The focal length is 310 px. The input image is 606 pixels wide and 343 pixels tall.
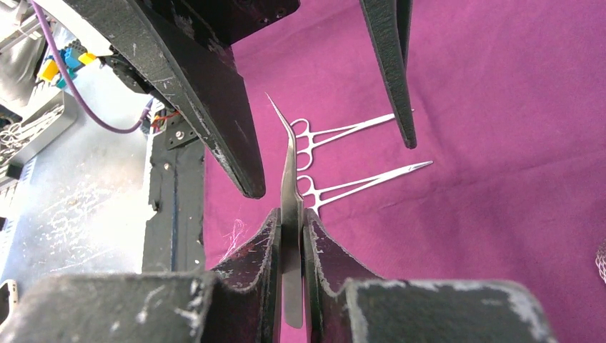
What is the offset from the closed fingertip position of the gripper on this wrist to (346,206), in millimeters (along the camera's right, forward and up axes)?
(51, 188, -15)

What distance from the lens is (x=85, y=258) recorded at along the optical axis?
479mm

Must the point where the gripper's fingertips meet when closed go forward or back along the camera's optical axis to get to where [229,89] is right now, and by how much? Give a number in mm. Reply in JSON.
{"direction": "back", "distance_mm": 21}

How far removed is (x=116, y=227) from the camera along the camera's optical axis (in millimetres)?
477

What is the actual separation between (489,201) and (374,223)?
0.107 m

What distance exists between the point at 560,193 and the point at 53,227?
732 mm

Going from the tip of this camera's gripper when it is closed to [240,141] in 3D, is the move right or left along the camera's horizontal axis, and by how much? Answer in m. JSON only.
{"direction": "left", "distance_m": 0.021}

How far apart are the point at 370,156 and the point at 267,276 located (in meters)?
0.285

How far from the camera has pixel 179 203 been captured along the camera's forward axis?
1.456 ft

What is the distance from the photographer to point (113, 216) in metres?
0.491

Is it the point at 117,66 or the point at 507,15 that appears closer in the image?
the point at 507,15

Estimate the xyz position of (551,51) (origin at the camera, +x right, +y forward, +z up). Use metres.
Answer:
(0.251, 0.309, 0.123)

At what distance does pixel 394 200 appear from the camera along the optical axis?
1.042ft

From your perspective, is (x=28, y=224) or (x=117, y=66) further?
(x=28, y=224)

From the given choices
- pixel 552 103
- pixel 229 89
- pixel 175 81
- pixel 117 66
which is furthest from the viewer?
pixel 117 66

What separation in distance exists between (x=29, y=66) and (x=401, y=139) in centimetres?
110.6

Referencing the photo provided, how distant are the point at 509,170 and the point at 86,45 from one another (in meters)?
0.503

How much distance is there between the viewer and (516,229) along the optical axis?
0.263 metres

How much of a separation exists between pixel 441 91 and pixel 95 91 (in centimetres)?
72.4

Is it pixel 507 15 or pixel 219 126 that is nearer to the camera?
pixel 219 126

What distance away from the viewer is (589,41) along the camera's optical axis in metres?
0.298

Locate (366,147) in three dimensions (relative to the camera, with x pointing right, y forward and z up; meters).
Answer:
(0.072, 0.354, 0.030)

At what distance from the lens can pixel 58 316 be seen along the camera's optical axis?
0.031 m

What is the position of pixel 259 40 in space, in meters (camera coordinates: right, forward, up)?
(-0.073, 0.514, 0.222)

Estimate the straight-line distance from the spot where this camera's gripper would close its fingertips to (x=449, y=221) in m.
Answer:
0.199

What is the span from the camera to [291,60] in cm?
46.4

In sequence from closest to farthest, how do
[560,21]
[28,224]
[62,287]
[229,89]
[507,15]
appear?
[62,287]
[229,89]
[560,21]
[507,15]
[28,224]
